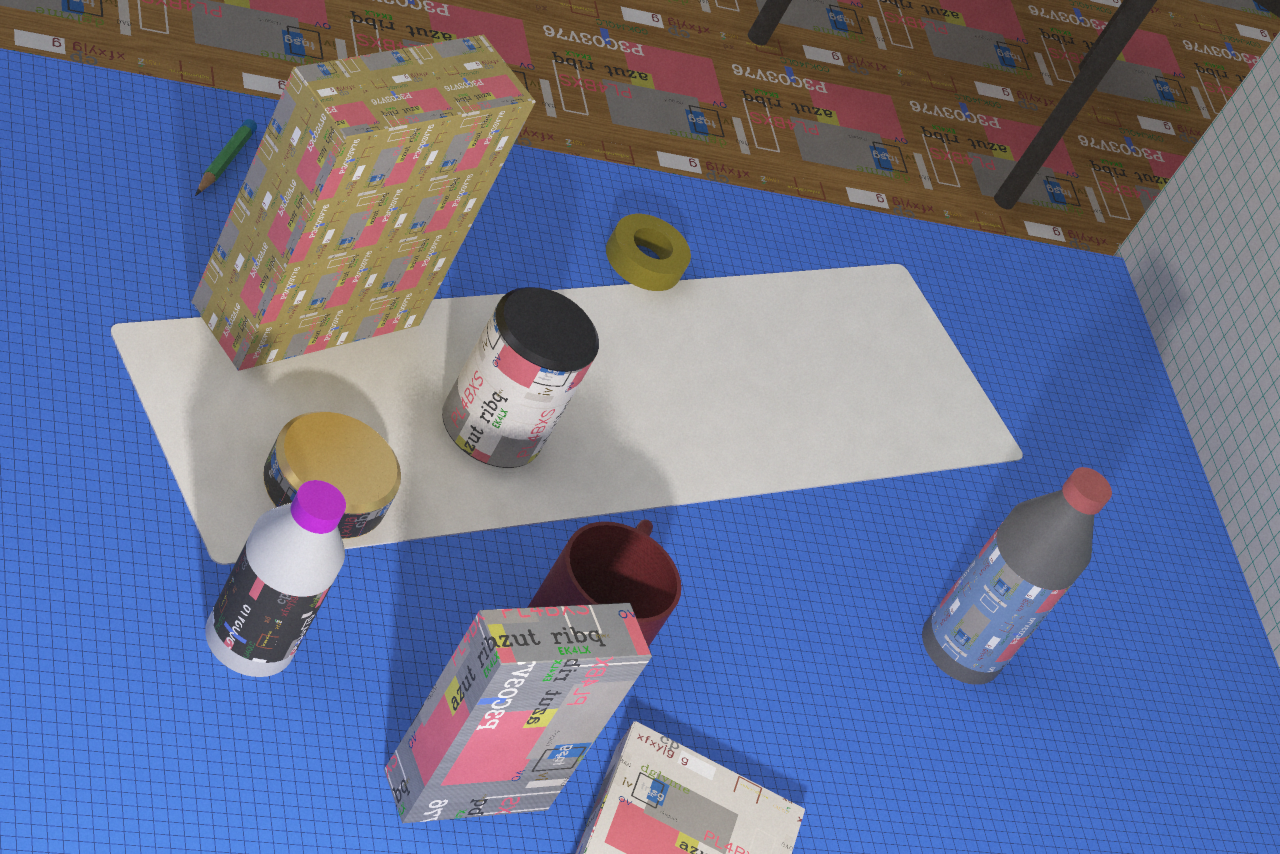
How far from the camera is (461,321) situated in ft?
6.733

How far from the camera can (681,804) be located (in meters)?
1.804

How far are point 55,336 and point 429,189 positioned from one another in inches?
10.32

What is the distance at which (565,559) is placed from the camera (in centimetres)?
183.4

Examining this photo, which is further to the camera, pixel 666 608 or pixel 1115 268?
pixel 1115 268

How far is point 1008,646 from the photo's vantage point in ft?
6.542

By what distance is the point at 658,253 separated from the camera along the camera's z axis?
2186 millimetres

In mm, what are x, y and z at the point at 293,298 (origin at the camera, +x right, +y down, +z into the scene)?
(-227, -84, 1899)

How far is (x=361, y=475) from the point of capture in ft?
6.124

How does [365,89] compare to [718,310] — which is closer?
[365,89]

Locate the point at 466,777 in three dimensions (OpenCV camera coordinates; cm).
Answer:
(-10.3, 20.9, 172.5)

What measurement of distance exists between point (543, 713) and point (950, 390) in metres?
0.635

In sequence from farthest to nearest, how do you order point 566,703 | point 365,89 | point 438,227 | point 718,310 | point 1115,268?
point 1115,268
point 718,310
point 438,227
point 365,89
point 566,703

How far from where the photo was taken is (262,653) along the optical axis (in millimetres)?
1755

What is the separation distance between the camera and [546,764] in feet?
5.731

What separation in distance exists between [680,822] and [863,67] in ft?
6.987

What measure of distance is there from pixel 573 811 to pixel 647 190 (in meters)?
0.606
